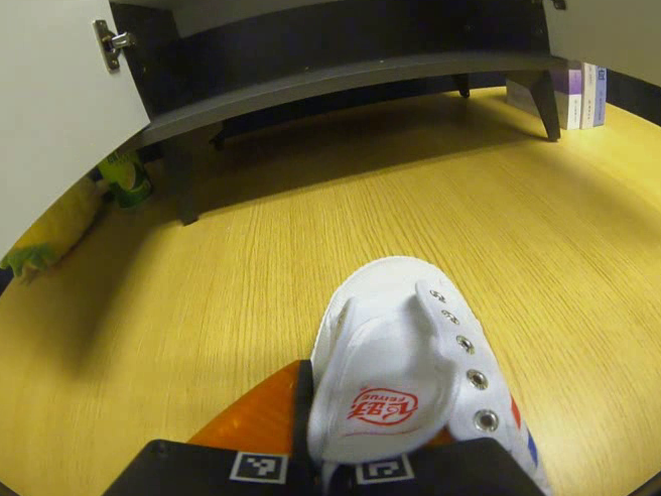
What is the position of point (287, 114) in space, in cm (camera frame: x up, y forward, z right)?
(27.0, 52.6, -7.6)

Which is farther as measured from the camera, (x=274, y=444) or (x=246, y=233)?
(x=246, y=233)

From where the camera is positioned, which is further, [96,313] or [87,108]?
[96,313]

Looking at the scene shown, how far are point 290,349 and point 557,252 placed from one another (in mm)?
209

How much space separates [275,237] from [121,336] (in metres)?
0.173

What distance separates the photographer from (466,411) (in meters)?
0.085

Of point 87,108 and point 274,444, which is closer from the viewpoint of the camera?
point 274,444

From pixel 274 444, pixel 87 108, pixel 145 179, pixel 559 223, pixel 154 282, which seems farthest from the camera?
pixel 145 179

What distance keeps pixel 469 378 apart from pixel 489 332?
0.088 meters

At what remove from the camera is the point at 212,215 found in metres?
0.339

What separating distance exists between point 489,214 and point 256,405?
238mm

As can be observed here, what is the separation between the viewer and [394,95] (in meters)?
0.525

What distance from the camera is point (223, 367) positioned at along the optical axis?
0.192 m

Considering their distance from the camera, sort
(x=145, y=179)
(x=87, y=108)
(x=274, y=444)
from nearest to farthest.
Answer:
(x=274, y=444) < (x=87, y=108) < (x=145, y=179)

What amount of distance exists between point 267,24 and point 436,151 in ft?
1.133

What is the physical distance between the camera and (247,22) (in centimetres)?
37.0

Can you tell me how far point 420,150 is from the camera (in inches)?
14.17

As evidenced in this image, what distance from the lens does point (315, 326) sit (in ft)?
0.680

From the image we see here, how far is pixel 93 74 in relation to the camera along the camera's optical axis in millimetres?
162

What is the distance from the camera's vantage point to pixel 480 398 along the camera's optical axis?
90mm

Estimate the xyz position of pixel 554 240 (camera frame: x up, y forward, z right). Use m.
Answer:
(0.002, 0.212, 0.179)

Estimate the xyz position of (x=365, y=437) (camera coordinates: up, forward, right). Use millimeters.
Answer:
(-68, 85, 11)

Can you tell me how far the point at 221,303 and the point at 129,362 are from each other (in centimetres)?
9.6
